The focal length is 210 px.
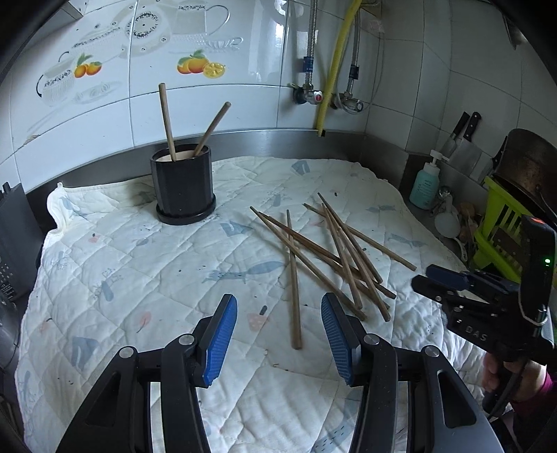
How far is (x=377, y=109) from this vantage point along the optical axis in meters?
0.523

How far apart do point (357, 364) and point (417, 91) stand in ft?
2.144

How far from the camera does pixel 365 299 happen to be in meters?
0.240

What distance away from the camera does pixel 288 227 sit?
0.331m

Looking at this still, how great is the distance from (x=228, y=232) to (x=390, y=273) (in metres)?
0.250

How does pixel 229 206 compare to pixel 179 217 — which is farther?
pixel 229 206

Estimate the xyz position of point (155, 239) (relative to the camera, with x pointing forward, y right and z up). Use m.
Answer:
(0.293, -0.191, 0.003)

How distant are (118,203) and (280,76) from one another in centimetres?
45.2

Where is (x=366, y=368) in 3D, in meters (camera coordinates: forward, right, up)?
(0.061, 0.031, -0.044)

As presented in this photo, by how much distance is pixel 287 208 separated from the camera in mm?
391

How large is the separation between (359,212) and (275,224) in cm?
17.7

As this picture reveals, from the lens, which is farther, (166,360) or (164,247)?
(164,247)

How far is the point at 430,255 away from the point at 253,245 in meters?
0.313

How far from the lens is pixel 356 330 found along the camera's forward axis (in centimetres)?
8.2

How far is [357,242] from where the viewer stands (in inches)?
12.98

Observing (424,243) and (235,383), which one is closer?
(235,383)

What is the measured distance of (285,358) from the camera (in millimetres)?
183

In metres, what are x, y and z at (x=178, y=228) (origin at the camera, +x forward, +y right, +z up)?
(0.320, -0.163, 0.021)

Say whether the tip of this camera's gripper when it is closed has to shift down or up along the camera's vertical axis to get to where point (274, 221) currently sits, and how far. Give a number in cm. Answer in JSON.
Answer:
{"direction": "up", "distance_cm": 6.8}

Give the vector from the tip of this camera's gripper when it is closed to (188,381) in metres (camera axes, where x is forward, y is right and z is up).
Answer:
(-0.076, -0.029, -0.011)

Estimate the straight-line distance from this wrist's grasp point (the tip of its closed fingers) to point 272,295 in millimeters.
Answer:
113

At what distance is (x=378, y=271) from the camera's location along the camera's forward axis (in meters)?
0.278

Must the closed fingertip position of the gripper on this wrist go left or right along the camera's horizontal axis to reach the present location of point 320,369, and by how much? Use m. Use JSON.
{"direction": "right", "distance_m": 0.040}

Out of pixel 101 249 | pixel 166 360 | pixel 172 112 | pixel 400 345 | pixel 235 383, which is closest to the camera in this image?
pixel 166 360

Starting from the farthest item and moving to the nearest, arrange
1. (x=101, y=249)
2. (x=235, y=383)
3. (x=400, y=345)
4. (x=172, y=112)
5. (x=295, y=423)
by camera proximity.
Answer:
(x=172, y=112) > (x=101, y=249) > (x=400, y=345) > (x=235, y=383) > (x=295, y=423)

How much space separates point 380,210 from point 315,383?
367 millimetres

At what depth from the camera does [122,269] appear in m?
0.238
